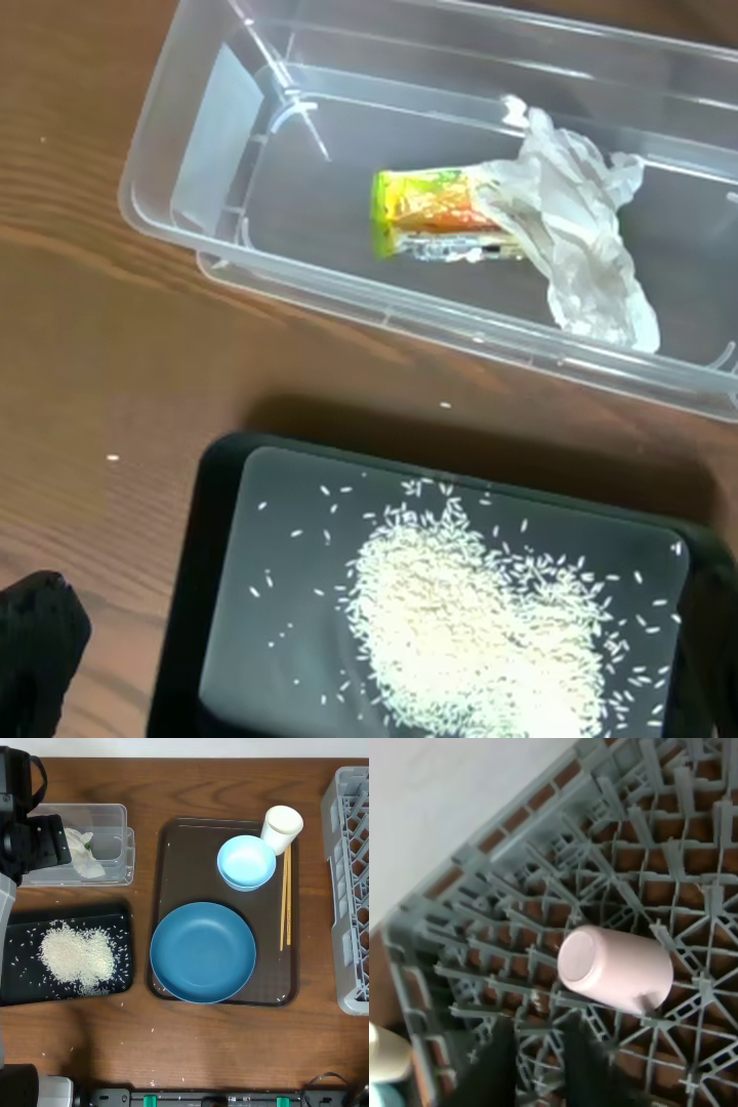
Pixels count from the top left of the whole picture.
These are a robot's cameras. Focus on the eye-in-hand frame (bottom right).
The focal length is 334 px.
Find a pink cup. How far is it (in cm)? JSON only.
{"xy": [616, 969], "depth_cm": 26.9}
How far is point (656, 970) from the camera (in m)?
0.285
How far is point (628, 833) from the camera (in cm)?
39.8
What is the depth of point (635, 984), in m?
0.278
